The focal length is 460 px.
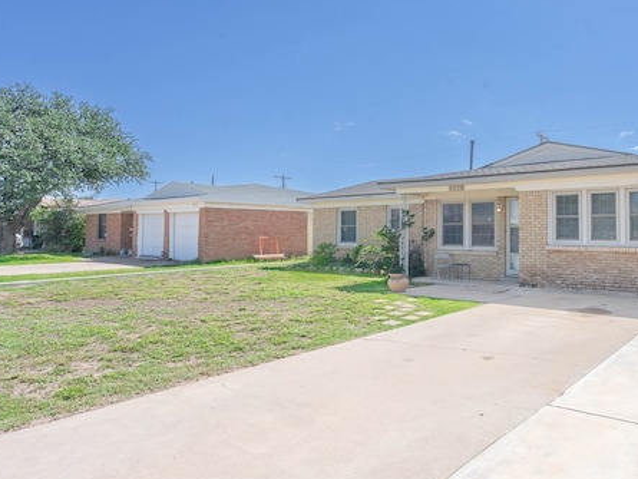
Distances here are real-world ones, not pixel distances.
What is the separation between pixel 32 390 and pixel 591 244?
35.6 feet

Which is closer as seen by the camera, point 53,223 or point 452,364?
point 452,364

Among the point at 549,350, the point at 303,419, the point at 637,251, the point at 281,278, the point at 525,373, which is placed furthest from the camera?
the point at 281,278

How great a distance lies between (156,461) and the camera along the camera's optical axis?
3.25 metres

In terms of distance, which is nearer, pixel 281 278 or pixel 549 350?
pixel 549 350

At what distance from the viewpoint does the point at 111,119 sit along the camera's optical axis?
3071cm

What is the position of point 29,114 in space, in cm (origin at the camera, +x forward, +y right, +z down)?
(2714, -1573, -688)

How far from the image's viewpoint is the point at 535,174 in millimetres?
10785

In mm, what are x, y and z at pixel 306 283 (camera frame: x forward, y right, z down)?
(13048, -313, 1245)

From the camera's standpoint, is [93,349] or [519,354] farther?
[93,349]

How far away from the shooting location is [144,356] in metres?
6.04

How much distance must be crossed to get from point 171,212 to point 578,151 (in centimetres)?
1870

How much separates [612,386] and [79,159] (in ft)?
89.8

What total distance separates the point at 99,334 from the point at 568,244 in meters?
10.0

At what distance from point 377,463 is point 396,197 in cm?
1323

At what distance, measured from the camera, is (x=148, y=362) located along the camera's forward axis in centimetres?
578

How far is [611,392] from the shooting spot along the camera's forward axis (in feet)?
13.3

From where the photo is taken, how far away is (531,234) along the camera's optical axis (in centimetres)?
1121

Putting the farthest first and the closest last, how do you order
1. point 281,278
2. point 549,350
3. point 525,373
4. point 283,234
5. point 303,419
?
point 283,234 > point 281,278 > point 549,350 > point 525,373 > point 303,419

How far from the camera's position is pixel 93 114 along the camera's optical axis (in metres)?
30.1

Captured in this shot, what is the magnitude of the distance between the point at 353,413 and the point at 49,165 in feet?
84.9

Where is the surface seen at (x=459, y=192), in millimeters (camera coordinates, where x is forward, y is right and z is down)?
(13421, 4270, -1403)

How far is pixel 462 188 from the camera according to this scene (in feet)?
41.5
